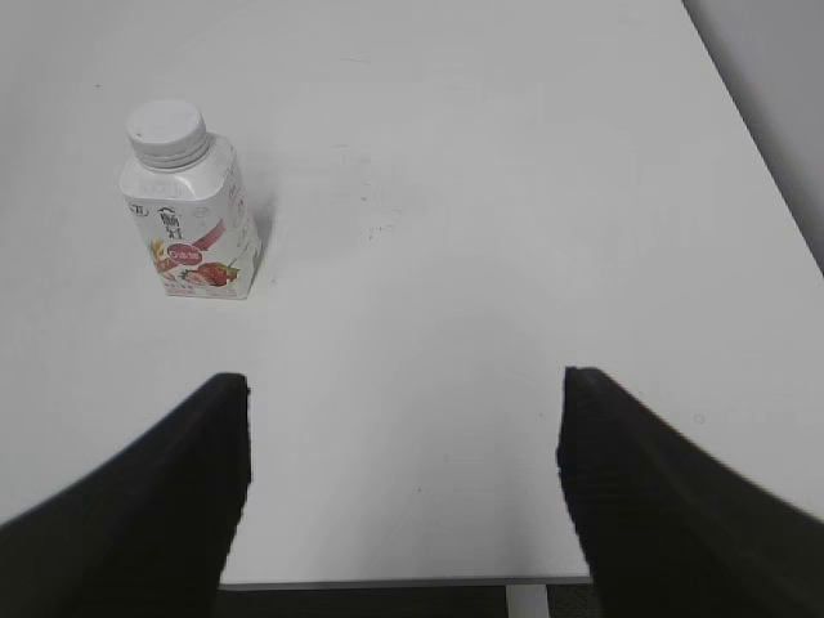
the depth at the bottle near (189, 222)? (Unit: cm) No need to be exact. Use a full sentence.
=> The bottle near (189, 222) is at a depth of 36 cm.
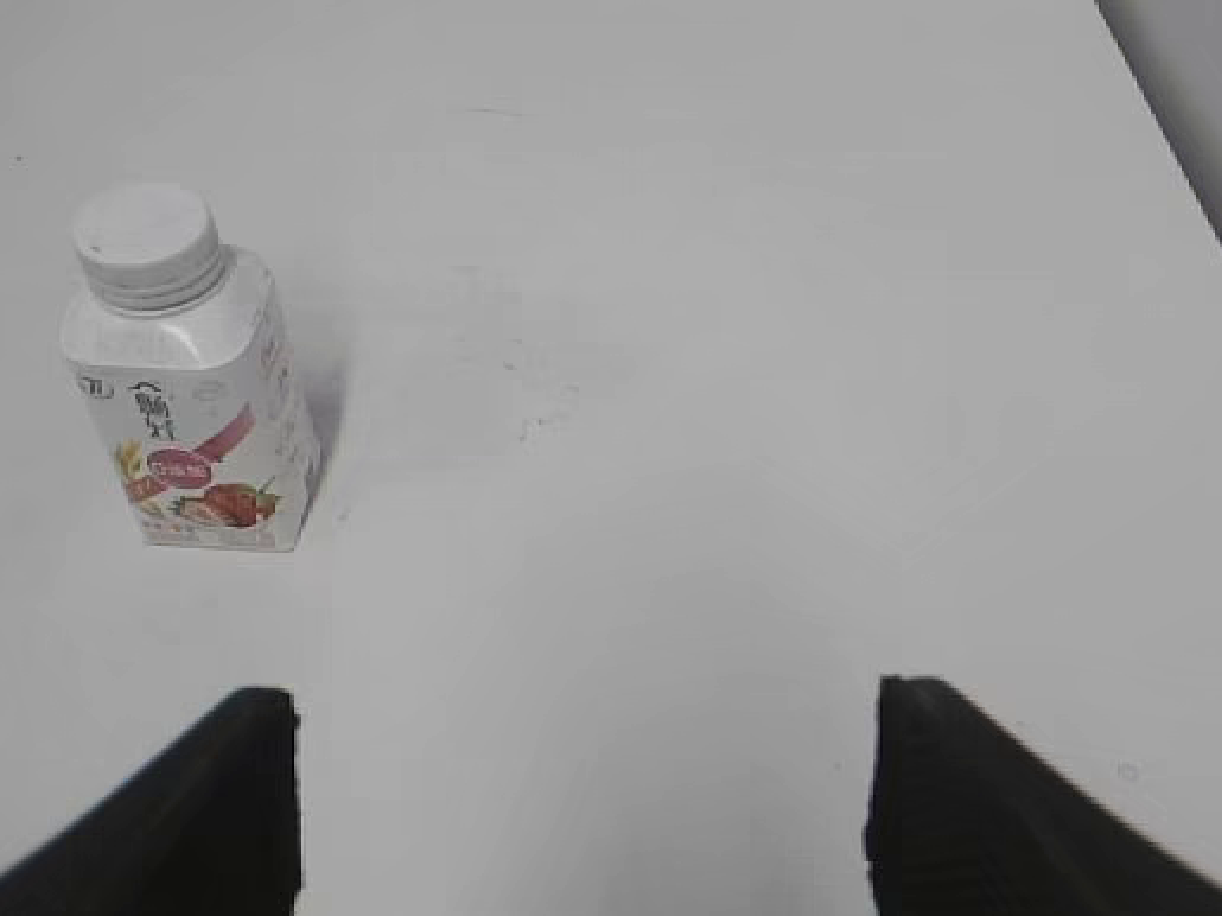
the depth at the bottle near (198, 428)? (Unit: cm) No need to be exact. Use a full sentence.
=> The bottle near (198, 428) is at a depth of 36 cm.
